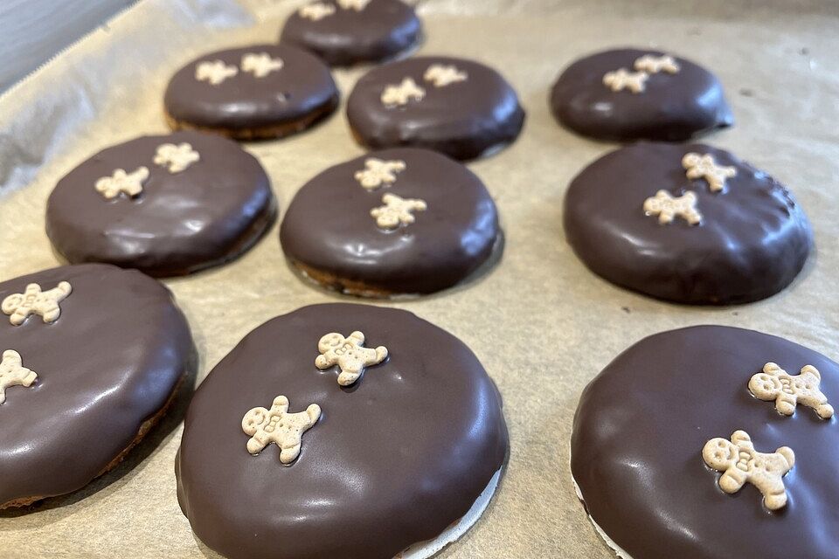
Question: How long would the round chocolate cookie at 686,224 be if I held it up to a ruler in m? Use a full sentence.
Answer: The real-world length of the round chocolate cookie at 686,224 comes to approximately 0.068 m.

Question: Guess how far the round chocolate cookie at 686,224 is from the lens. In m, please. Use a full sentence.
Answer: Relative to the camera, the round chocolate cookie at 686,224 sits at a depth of 0.288 m.

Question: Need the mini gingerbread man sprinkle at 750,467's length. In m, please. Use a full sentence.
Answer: The longest visible dimension of the mini gingerbread man sprinkle at 750,467 is 0.020 m.

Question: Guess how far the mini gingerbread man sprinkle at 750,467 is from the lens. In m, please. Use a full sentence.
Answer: The mini gingerbread man sprinkle at 750,467 is at a depth of 0.226 m.

